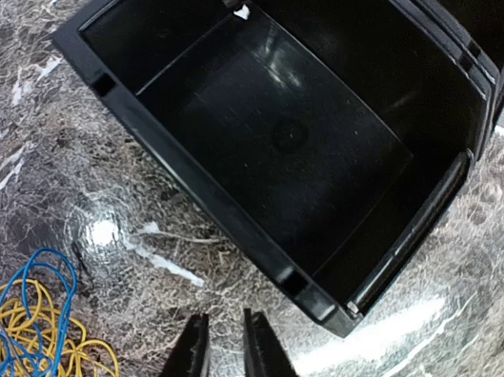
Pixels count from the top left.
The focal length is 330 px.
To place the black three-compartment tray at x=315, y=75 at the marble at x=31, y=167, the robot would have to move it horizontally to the left in the image.
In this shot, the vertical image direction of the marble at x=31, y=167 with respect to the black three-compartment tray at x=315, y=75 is down.
